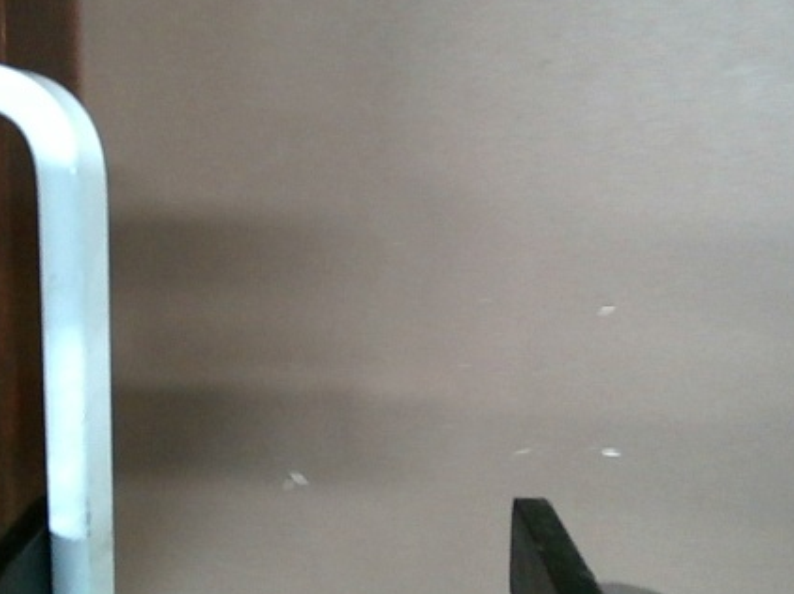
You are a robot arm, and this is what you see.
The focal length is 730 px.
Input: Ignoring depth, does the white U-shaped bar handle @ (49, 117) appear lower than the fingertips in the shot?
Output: no
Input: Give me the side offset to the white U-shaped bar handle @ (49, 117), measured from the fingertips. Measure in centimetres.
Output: left: 4
